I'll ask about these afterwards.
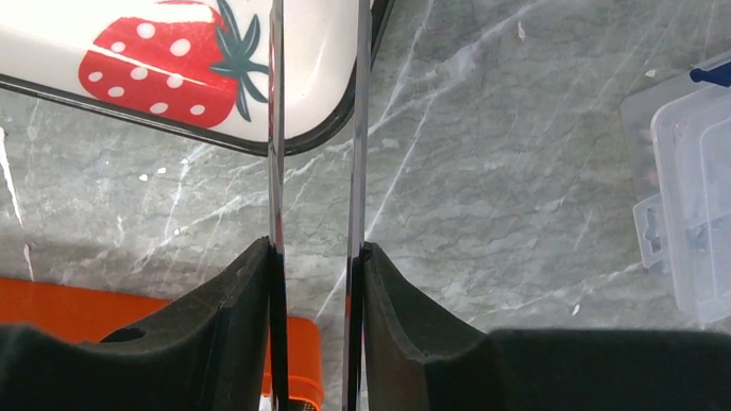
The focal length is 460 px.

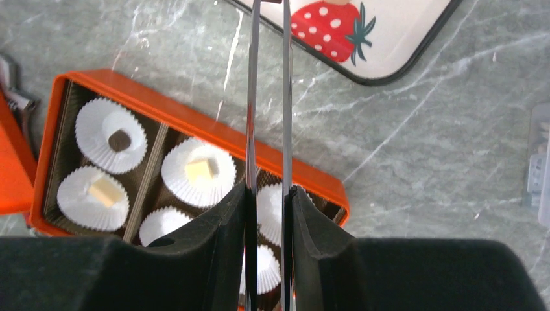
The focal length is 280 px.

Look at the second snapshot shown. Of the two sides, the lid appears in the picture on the left.
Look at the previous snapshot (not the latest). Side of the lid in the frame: right.
